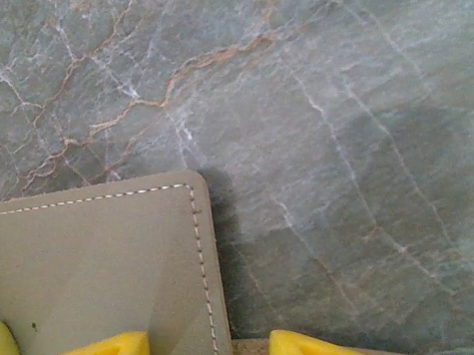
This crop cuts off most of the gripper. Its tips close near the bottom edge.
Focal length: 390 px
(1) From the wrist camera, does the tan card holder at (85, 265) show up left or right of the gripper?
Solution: Left
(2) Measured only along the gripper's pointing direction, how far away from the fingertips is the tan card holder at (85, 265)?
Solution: 16 millimeters
